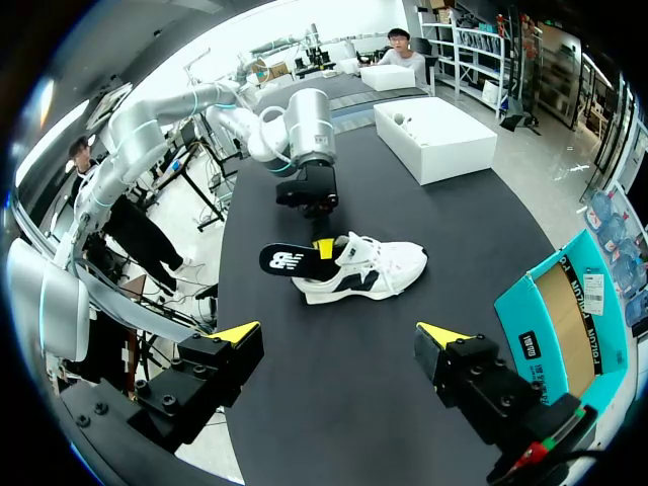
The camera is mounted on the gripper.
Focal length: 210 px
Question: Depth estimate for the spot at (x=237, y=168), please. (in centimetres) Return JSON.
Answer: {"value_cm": 176.3}

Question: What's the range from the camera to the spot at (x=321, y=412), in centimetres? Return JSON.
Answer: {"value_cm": 33.9}

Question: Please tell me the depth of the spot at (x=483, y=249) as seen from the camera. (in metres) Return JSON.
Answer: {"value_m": 0.443}

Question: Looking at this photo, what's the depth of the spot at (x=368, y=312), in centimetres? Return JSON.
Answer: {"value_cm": 43.8}

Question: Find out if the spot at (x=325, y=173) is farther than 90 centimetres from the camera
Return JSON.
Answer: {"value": false}

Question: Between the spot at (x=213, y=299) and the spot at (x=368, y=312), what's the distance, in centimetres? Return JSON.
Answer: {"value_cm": 101.8}

